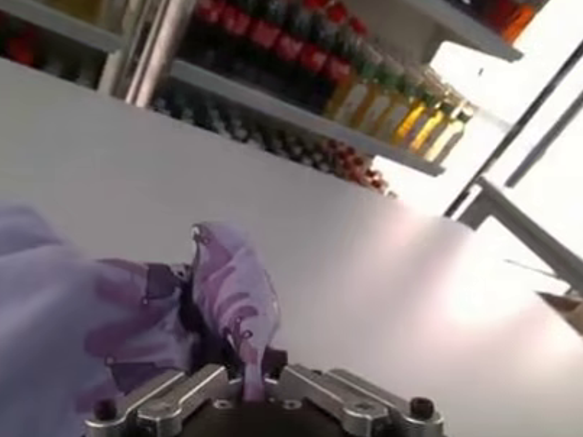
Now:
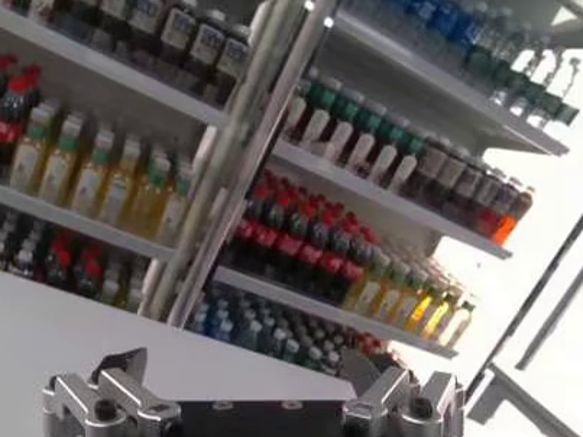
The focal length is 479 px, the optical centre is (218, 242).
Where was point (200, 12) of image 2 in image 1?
out of view
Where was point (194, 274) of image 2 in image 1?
[144, 65]
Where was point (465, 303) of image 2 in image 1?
[460, 113]
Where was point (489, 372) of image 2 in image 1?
[476, 187]
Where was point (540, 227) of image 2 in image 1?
[552, 36]
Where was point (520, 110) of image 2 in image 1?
out of view
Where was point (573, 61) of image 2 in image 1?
out of view
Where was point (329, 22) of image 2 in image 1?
out of view
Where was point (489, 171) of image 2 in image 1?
out of view
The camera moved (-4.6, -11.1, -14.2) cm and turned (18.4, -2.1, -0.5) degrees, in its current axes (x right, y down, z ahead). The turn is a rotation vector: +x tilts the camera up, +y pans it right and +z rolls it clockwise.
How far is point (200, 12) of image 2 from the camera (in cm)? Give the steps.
Match in image 1: out of view, so can't triangulate
Estimated depth: about 111.2 cm
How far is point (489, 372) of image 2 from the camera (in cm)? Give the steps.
Match in image 1: (476, 187)
Lens distortion: small
Without the rotation = (476, 187) rotated by (-18.4, 2.1, 0.5) degrees = (503, 345)
Parallax in y = 345 - 372 = -27 px
Pixels from centre = 345 - 242 = 103 px
Depth = (focal length * move down - pixels from centre * move ahead) / parallax = (479 * (-11.1) - 103 * (-14.2)) / (-27) = (-5316.9 - (-1462.6)) / (-27) = -3854.3 / (-27) = 142.8 cm
